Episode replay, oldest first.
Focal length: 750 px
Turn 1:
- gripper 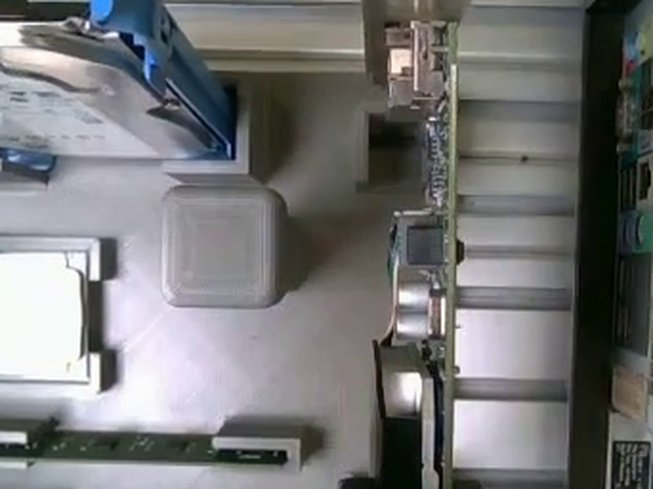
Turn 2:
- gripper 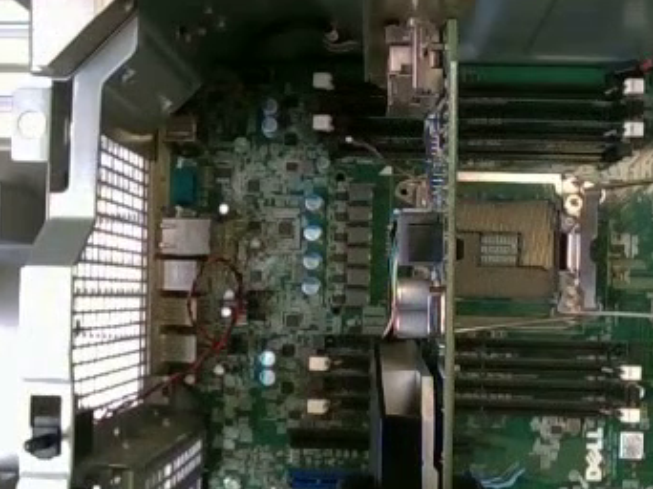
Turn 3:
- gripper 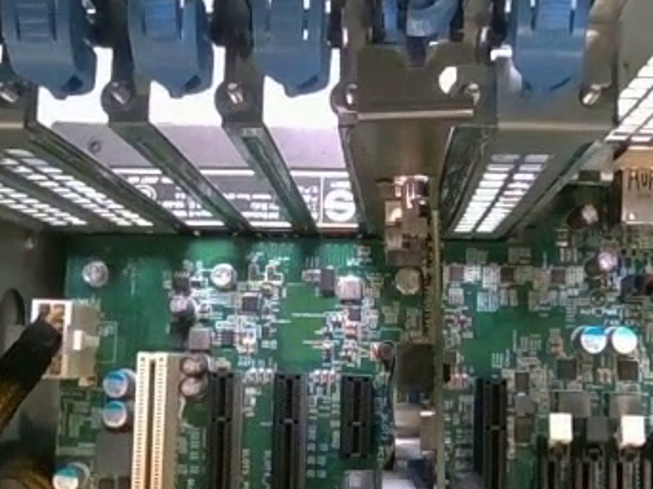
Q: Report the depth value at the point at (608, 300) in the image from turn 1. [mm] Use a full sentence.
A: Measured from the camera, the point at (608, 300) in the image from turn 1 is 300 millimeters away.
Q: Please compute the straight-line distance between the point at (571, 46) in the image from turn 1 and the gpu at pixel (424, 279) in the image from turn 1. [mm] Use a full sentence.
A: In the real scene, the point at (571, 46) in the image from turn 1 and the gpu at pixel (424, 279) in the image from turn 1 are separated by 208 millimeters, point to point.
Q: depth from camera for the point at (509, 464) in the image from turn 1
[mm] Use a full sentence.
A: Looking through the camera, the point at (509, 464) in the image from turn 1 is about 317 millimeters away.
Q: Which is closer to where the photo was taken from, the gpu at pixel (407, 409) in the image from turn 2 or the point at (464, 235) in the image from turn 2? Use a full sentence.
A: Measured from the camera, the closer of the gpu at pixel (407, 409) in the image from turn 2 and the point at (464, 235) in the image from turn 2 is the gpu at pixel (407, 409) in the image from turn 2.
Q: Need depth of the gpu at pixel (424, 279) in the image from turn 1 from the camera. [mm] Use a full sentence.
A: The range from the camera to the gpu at pixel (424, 279) in the image from turn 1 is 154 millimeters.
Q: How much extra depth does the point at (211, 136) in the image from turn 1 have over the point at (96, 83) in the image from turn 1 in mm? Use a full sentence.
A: The depth gap between the point at (96, 83) in the image from turn 1 and the farther point at (211, 136) in the image from turn 1 is 70 millimeters.
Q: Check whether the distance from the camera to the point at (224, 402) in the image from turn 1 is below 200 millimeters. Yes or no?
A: no
